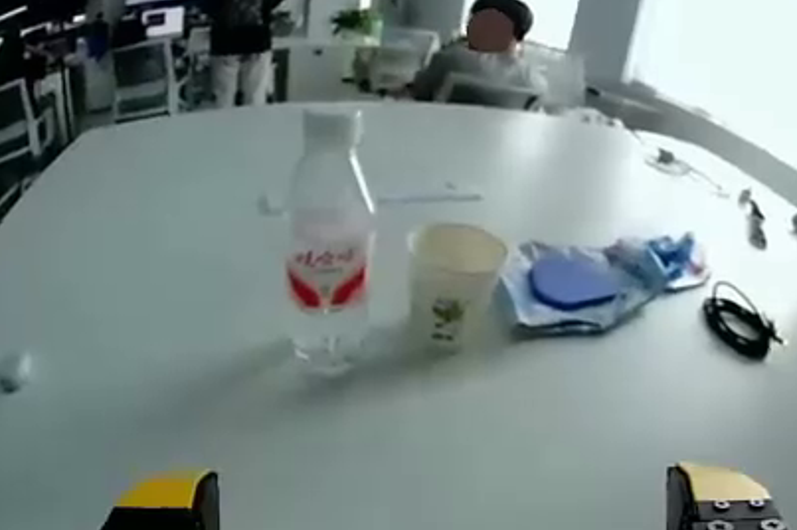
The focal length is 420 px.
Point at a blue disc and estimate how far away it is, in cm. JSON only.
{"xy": [570, 285], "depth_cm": 40.3}
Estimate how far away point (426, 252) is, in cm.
31.7
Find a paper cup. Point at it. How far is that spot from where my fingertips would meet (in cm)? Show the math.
Where the fingertips would meet: pixel (423, 460), depth ~ 12.4 cm
Paper cup: pixel (455, 285), depth ~ 27.9 cm
Ahead = object depth - fingertip depth = 27.9 - 12.4 = 15.5 cm
Right of the fingertips ~ 1.9 cm
Down from the fingertips ~ -5.9 cm
Distance = sqrt(ahead**2 + right**2 + down**2) = sqrt(15.5**2 + 1.9**2 + (-5.9)**2) = 16.7 cm
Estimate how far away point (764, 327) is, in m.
0.407
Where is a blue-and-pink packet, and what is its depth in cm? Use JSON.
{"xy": [663, 254], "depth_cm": 47.1}
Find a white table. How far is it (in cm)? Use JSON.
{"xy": [410, 483], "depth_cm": 23.2}
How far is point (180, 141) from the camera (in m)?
0.648
